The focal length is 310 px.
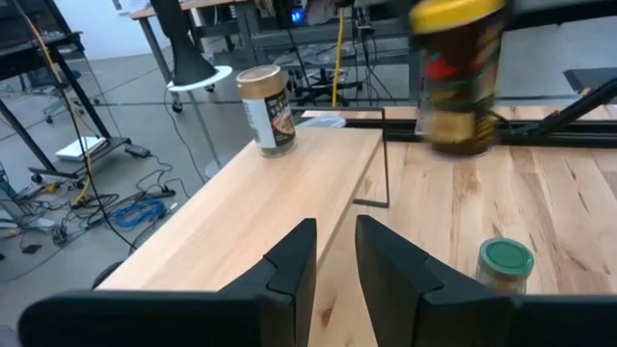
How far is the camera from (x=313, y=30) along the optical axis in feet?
7.87

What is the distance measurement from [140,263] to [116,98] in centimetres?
447.8

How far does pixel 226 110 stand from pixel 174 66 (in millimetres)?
1419

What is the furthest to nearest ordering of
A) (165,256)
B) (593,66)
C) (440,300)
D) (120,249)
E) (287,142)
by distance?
(593,66), (120,249), (287,142), (165,256), (440,300)

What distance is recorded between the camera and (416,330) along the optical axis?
60 mm

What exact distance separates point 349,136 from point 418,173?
0.711ft

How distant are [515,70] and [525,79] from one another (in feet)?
0.73

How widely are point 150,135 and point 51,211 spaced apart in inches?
42.77

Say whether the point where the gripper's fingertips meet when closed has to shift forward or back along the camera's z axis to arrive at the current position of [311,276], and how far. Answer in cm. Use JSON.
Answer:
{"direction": "back", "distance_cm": 2.8}

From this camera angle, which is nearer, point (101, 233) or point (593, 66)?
point (101, 233)

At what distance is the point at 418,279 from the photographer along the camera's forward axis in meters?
0.06

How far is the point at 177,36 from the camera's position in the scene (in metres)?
1.68

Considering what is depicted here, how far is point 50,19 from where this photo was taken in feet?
7.01

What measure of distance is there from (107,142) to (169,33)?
1.49 m

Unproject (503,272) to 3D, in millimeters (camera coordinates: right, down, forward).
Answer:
(175, 87, 281)

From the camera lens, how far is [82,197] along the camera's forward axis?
2248 mm

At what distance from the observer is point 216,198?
385 mm

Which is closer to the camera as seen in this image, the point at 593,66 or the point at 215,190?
the point at 215,190

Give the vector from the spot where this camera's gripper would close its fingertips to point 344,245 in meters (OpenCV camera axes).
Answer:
(0.042, 0.086, 0.371)

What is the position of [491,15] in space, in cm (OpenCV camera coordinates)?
(10.2, -9.1, 17.5)

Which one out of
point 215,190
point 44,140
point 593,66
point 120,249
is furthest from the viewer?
point 44,140

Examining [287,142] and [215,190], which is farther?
[287,142]

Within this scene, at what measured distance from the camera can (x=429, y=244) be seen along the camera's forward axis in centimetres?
45.5

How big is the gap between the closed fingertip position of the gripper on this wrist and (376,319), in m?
0.03

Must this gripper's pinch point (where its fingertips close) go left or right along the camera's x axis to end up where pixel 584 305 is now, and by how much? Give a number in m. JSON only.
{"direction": "right", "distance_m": 0.020}

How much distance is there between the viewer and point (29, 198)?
2395mm

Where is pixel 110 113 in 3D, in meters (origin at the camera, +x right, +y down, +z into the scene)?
(-2.434, -0.771, 3.759)
